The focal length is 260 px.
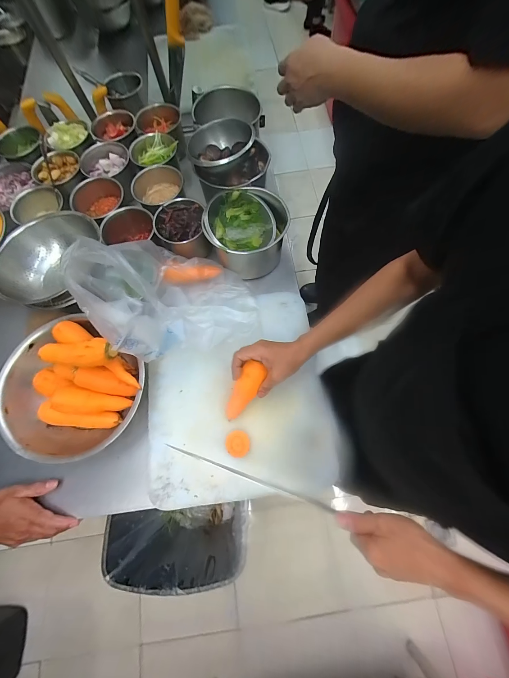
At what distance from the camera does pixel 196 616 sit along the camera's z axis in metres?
1.052

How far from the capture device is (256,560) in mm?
1116

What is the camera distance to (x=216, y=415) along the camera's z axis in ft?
1.656

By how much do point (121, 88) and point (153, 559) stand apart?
1.416 m

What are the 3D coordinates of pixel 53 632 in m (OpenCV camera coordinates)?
(-0.805, 1.176, 1.045)

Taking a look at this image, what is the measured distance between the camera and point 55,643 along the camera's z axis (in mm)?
1030

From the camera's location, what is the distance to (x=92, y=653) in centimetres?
102.1

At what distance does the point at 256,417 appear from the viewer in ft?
1.638

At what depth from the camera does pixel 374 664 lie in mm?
936

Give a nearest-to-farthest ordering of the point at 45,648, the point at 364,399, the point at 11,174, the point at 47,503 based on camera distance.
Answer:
the point at 364,399 < the point at 47,503 < the point at 11,174 < the point at 45,648

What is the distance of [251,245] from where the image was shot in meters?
0.574

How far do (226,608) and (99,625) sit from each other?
516 millimetres

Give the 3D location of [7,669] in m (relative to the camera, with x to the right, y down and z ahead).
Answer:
(-0.894, 1.197, 0.945)

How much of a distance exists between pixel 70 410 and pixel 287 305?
469 millimetres

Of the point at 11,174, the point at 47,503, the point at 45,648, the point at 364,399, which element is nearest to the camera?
the point at 364,399

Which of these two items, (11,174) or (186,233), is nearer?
(186,233)

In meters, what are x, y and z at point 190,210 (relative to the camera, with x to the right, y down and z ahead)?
(-0.144, -0.292, 0.591)

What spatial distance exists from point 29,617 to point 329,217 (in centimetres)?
194.3

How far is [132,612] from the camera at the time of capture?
1.061 m

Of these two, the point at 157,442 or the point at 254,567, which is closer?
the point at 157,442

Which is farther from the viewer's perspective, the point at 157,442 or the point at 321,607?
the point at 321,607

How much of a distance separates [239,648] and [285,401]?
1195 millimetres

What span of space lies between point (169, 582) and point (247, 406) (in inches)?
24.27
